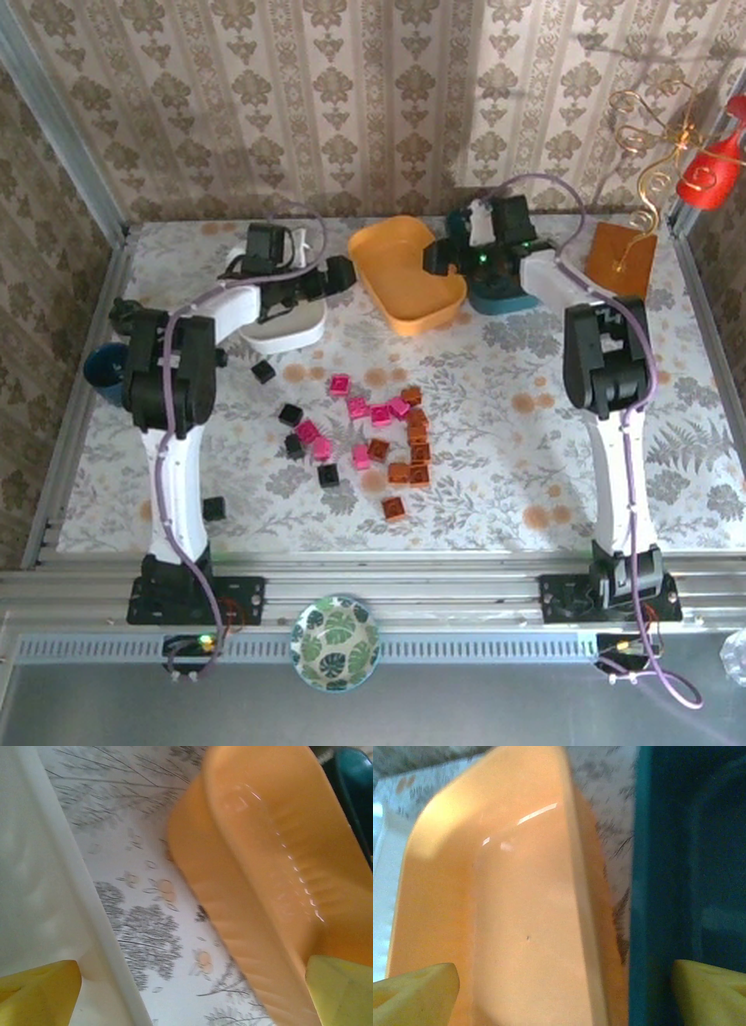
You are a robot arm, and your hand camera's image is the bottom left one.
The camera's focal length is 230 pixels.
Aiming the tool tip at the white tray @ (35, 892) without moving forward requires 8 cm left and 2 cm up.
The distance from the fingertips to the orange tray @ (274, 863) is 18 cm.
